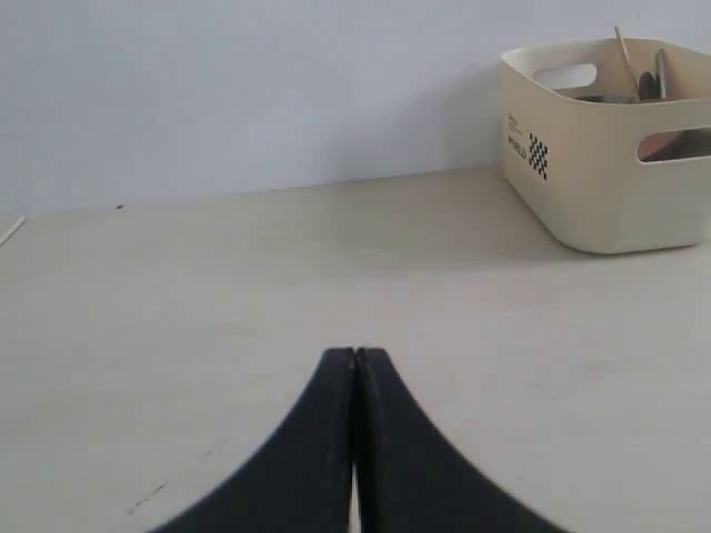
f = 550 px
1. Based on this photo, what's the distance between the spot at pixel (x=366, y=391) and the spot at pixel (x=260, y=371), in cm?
Roughly 33.1 cm
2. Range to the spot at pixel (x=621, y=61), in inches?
Roughly 24.6 in
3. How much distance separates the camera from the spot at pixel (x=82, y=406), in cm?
Roughly 39.6 cm
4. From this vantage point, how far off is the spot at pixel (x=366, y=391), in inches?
Roughly 3.7 in
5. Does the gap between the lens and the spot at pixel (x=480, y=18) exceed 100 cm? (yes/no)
No
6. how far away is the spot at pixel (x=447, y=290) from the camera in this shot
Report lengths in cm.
Roughly 47.6 cm
